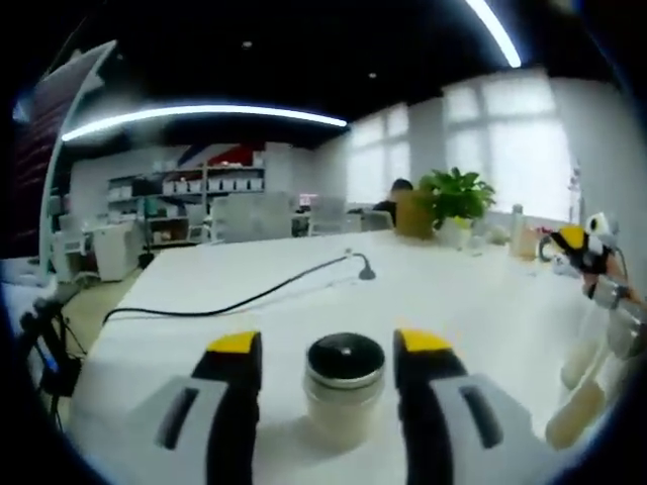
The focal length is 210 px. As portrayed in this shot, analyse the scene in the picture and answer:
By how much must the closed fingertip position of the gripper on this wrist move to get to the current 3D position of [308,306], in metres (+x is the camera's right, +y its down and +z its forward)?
(-0.029, 0.059, 0.209)

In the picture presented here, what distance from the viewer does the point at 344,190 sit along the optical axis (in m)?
4.559

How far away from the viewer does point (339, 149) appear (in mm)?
4571

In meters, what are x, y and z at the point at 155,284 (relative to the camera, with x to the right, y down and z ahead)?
(-0.398, 0.103, 0.355)

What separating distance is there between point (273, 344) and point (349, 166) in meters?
4.469

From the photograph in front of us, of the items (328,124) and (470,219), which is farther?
(328,124)

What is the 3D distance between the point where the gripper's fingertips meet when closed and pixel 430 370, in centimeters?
7.3

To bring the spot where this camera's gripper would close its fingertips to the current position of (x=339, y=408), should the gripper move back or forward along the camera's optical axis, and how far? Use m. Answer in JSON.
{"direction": "back", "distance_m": 0.039}

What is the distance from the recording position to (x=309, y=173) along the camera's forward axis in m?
5.314

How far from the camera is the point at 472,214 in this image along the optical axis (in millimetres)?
805

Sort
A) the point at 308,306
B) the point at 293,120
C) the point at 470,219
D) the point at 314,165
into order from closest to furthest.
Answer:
the point at 308,306 < the point at 470,219 < the point at 293,120 < the point at 314,165

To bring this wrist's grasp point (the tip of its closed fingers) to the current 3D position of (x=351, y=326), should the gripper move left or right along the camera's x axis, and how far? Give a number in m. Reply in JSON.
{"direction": "right", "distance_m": 0.035}

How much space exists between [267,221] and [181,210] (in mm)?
3946

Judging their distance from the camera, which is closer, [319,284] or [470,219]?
[319,284]

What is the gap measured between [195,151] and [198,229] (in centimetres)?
271.7

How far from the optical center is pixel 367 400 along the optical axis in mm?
88

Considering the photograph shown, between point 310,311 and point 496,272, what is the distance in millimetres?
534

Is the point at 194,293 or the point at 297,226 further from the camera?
the point at 297,226

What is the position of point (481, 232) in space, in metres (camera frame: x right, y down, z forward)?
(0.908, -0.041, 1.002)

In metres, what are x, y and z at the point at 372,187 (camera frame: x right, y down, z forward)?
(0.833, -0.981, 3.800)

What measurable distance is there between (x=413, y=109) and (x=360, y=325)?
348.2cm

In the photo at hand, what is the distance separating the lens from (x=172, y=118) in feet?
9.446

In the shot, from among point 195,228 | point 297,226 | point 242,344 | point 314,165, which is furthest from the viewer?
point 314,165

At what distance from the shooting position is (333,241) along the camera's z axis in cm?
90.7

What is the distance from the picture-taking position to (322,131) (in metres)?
4.818

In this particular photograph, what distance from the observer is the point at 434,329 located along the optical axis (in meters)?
0.250

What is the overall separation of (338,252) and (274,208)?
835mm
